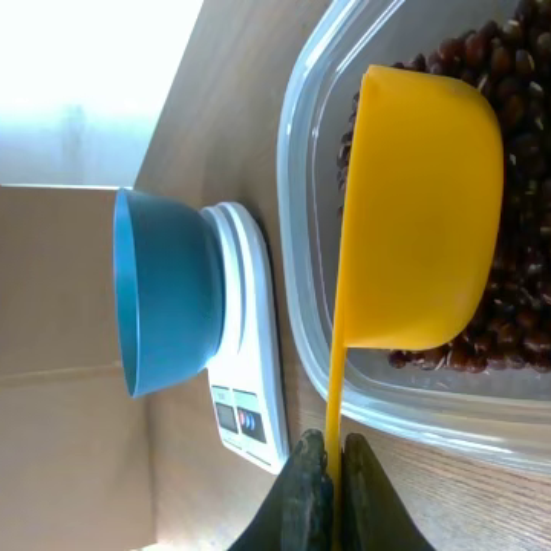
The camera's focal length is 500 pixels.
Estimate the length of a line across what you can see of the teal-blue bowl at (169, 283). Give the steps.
Physical size ~ 14.2 cm
Opposite edges: (168, 199), (168, 386)
Size in pixels = 386 - 199 = 187 px
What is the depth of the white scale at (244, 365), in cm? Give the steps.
Physical size ~ 21.4 cm
Opposite edges: (227, 202), (252, 461)
Size in pixels = sqrt((252 - 227)**2 + (461 - 202)**2) = 260 px
Distance from the camera = focal length * physical size / size in pixels = 500 * 21.4 / 260 = 41.2 cm
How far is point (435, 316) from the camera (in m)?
0.102
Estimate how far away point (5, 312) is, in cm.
102.9
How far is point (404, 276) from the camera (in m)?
0.099
